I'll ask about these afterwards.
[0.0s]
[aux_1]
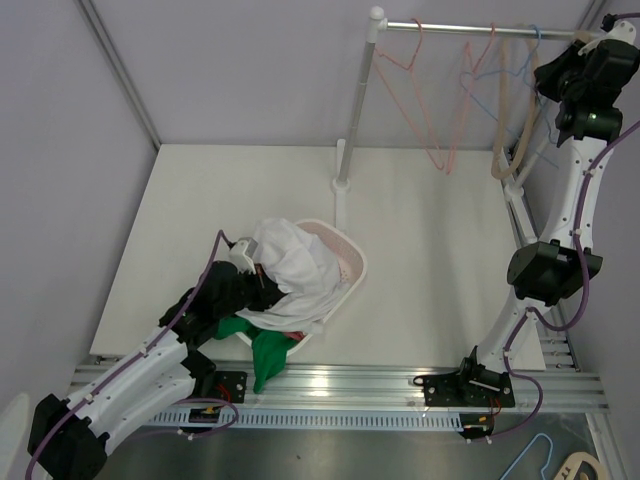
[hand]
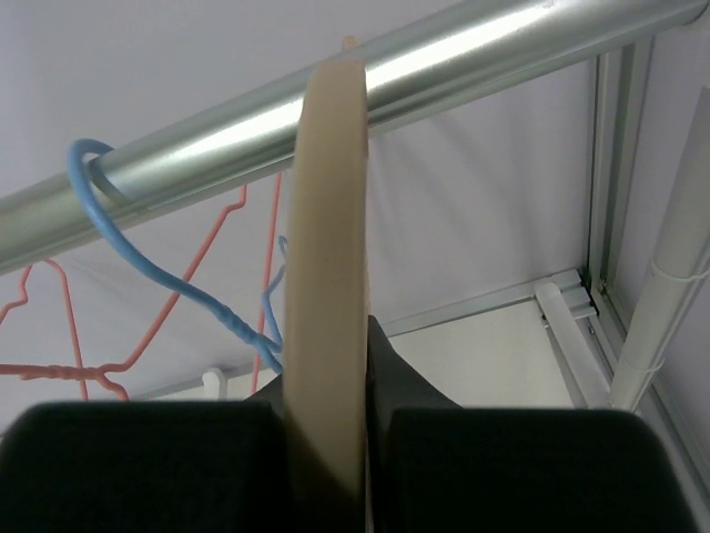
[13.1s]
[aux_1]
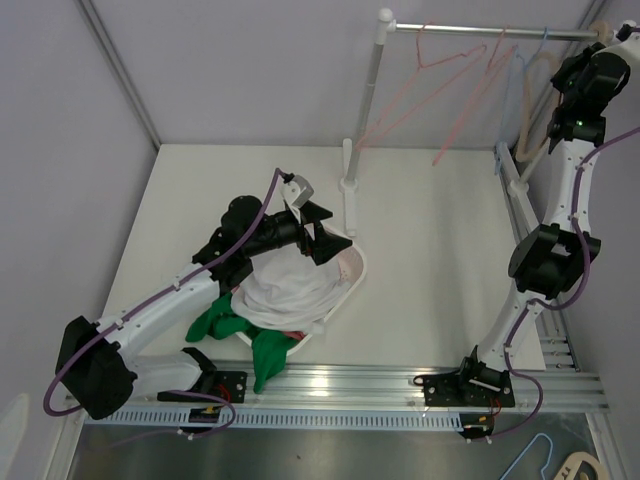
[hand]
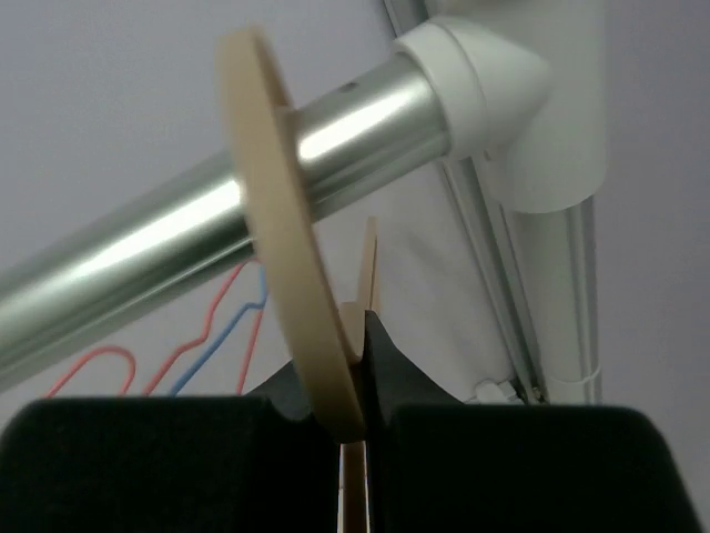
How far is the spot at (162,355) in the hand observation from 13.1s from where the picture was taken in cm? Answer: 36.7 cm
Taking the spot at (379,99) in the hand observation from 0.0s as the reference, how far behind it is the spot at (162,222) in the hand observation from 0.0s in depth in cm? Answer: 31.8 cm
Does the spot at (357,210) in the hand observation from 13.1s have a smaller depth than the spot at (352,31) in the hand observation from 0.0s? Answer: no
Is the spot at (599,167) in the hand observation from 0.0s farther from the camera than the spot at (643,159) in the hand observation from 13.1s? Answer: yes
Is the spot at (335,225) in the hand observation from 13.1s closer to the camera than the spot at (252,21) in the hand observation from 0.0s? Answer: no
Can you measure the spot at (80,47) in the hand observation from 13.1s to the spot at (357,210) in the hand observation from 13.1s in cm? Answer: 19.8 cm
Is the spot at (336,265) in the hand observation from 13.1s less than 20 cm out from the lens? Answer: no
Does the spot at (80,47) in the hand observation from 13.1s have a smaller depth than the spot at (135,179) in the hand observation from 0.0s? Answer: no
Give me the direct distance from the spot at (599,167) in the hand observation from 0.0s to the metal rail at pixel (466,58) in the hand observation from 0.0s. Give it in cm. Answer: 37.6 cm
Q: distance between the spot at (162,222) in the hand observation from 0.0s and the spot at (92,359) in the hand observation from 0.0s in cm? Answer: 33.7 cm
